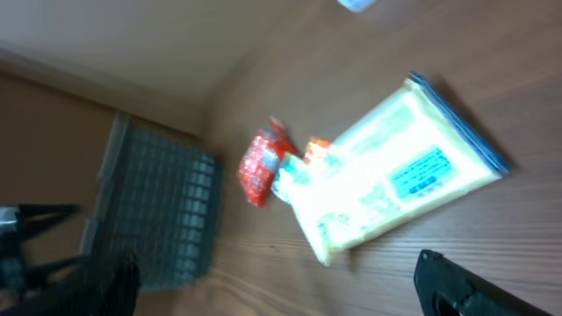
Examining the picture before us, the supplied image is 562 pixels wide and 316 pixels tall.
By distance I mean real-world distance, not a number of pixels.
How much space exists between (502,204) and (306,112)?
0.328 m

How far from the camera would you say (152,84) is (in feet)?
3.343

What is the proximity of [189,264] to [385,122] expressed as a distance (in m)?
0.581

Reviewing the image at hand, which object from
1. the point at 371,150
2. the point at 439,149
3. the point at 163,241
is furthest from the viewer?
the point at 163,241

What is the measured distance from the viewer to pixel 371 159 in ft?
1.058

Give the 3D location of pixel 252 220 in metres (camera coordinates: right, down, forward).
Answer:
(-0.052, 0.129, 0.579)

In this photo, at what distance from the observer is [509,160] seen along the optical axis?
23.9cm

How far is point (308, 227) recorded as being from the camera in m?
0.358

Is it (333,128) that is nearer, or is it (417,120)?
(417,120)

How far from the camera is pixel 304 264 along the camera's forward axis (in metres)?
0.421

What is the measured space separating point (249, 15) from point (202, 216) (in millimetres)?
514

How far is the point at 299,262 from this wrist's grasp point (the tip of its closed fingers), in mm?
359

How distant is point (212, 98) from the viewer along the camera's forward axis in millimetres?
1021

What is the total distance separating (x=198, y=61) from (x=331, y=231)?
728 millimetres

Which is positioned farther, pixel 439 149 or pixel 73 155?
pixel 73 155

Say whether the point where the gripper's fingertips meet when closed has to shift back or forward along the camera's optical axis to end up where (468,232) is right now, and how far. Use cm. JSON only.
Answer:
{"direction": "forward", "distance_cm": 15.7}

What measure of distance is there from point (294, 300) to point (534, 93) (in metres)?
0.374

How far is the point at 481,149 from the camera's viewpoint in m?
0.252

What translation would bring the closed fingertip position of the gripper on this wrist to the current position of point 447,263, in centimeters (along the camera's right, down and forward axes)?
(4.8, -0.5, -1.5)

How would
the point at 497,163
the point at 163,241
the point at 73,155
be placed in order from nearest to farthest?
the point at 497,163, the point at 163,241, the point at 73,155

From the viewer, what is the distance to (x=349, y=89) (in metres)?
0.427

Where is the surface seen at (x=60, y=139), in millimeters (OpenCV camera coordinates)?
(-663, -56, 857)

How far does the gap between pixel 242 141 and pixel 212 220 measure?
0.220 m

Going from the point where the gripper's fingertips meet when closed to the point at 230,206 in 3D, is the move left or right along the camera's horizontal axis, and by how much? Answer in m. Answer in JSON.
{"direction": "left", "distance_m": 0.114}

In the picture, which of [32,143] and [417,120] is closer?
[417,120]

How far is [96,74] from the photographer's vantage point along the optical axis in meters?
0.975

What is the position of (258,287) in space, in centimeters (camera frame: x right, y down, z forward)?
(-3.5, 23.2, 50.6)
